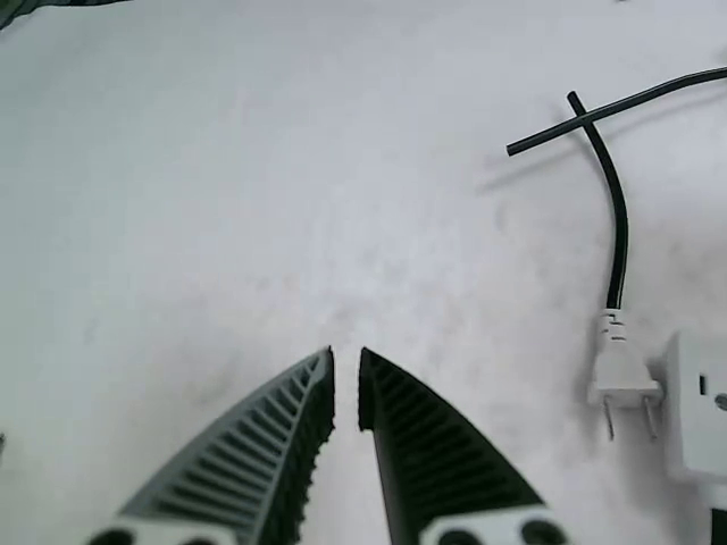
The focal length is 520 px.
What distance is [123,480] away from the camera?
0.632 ft

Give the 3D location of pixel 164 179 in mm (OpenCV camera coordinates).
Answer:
(-96, -44, 265)

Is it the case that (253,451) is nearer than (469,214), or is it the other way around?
(253,451)

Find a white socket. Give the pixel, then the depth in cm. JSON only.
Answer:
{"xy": [695, 417], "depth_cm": 15.2}

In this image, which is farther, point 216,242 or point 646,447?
point 216,242

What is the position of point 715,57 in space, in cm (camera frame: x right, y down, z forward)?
(16.5, -9.5, 23.4)

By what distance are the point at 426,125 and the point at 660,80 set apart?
4.18 inches

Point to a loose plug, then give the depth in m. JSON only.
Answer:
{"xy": [621, 385], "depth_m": 0.171}

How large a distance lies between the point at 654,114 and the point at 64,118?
312mm

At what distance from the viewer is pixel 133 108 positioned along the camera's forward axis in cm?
29.7

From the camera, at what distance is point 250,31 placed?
0.310 metres

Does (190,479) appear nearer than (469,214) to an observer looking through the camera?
Yes

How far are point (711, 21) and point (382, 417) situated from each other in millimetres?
262

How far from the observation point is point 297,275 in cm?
22.2

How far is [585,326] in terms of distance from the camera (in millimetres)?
188

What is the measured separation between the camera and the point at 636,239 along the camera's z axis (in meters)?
0.201

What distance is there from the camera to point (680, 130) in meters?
0.220

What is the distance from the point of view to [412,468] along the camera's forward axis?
91mm

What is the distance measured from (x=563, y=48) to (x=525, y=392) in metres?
0.174
